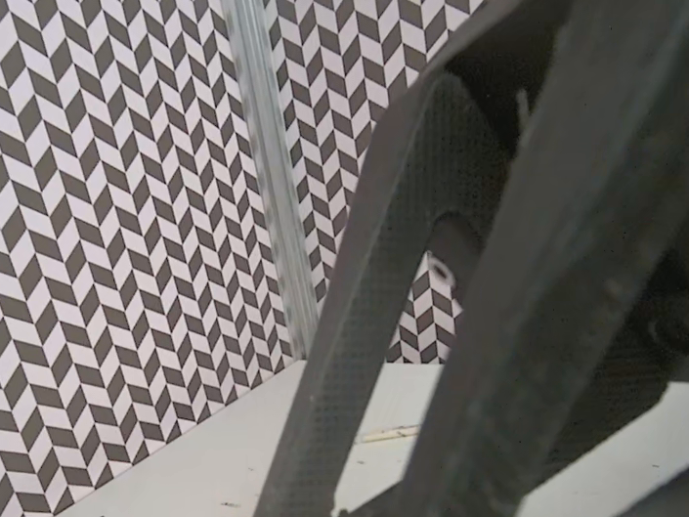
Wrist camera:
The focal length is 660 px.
Between point (x=507, y=225) and point (x=320, y=394), the object deeper in the scene is point (x=320, y=394).
Relative to the camera, point (x=434, y=241) sits at a depth of 12cm.
Comparing point (x=135, y=383) and point (x=279, y=113), the smaller distance from the camera belongs to point (x=135, y=383).
